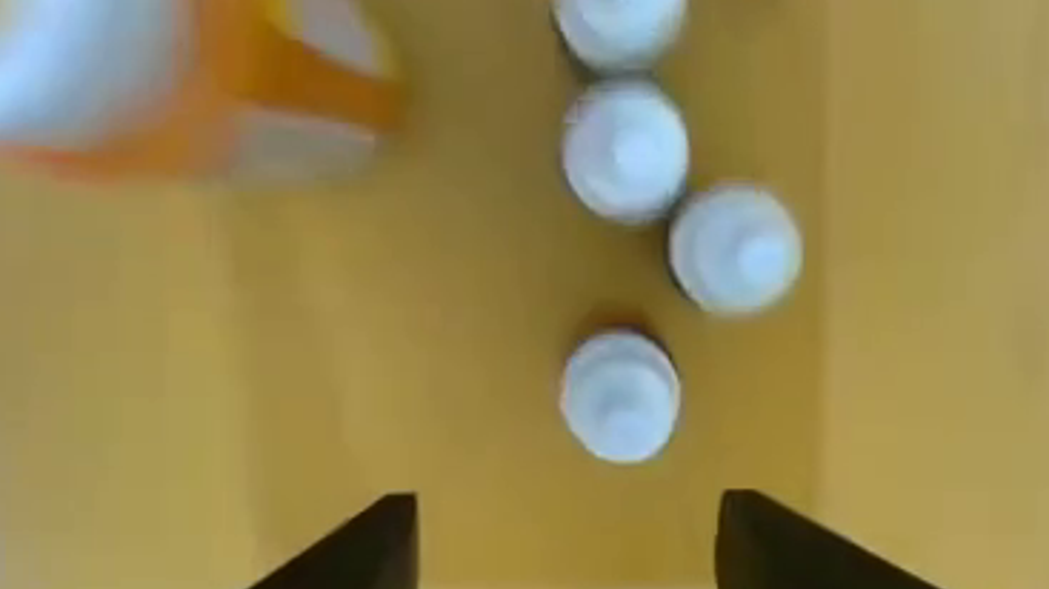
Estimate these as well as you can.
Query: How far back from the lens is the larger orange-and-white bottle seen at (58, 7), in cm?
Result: 7.1 cm
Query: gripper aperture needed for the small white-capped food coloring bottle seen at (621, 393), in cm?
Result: 1.9 cm
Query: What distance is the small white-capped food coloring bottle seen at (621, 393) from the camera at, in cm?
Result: 15.2 cm
